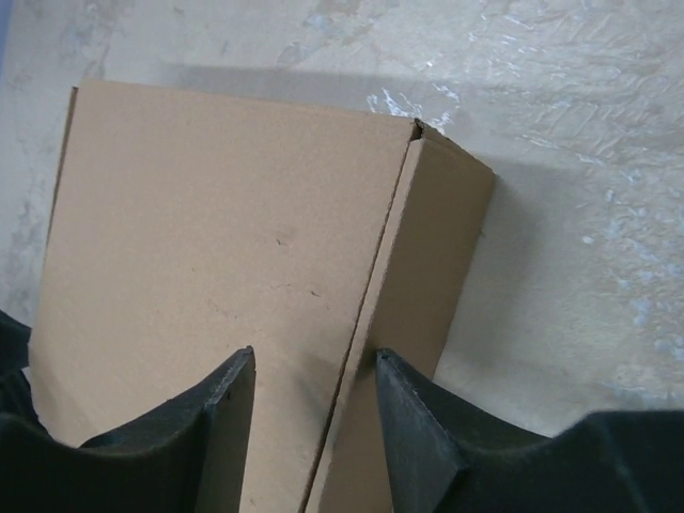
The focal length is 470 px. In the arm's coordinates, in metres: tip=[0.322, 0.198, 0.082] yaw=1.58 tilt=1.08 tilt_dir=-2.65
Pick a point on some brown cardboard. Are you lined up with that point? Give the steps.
Brown cardboard: pixel (267, 223)
Spot straight below the gripper: (326, 343)
Gap right in the image ~ -0.028 m
Gap up in the image ~ 0.042 m
Image right, in the arm's axes = (cos(yaw), sin(yaw)) = (cos(1.58), sin(1.58)) = (-0.009, 1.000)
Image up, in the arm's axes = (-sin(yaw), cos(yaw)) = (-1.000, -0.009)
Move = gap right * image right + gap up * image up = -0.028 * (-0.009, 1.000) + 0.042 * (-1.000, -0.009) = (-0.042, -0.028) m
Target = tip + move = (0.322, 0.198) + (-0.042, -0.028) = (0.280, 0.170) m
Length of the move = sqrt((-0.042)**2 + (-0.028)**2) = 0.050 m
Lined up (within 0.02 m)? 0.050 >= 0.02, so no
